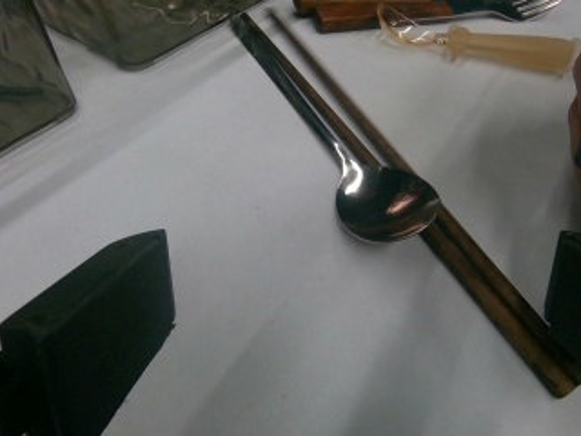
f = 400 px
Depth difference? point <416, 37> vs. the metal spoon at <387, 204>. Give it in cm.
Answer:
9.8
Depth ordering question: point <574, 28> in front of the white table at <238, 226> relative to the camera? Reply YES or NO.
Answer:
NO
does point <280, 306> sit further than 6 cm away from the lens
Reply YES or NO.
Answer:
YES
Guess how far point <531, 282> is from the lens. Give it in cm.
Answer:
14.8
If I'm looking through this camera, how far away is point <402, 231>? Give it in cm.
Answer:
14.6
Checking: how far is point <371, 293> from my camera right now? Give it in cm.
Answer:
14.3
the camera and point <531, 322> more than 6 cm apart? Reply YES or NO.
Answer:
YES
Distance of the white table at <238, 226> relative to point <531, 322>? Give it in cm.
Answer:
11.5
